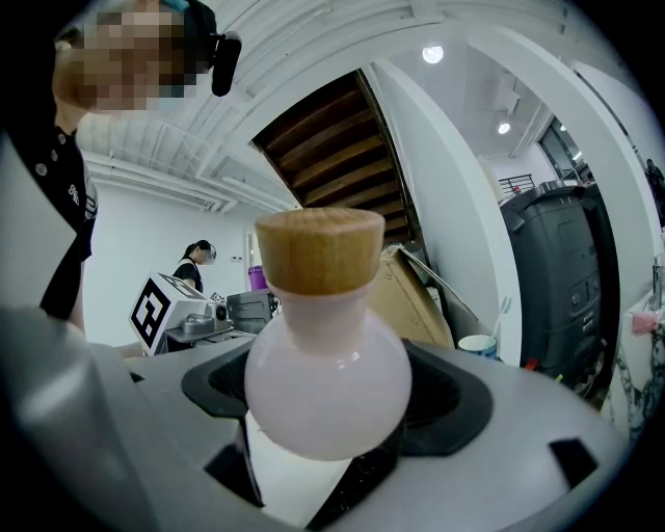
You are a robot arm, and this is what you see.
Between the bottle at (327, 386) and the spot at (423, 136), which is further from where the shot was taken?

spot at (423, 136)

Between the spot at (384, 118) and the spot at (326, 386), which is further from where the shot was taken?

spot at (384, 118)

Between the spot at (220, 141) and the spot at (431, 132), which is further from where the shot was taken?

spot at (220, 141)

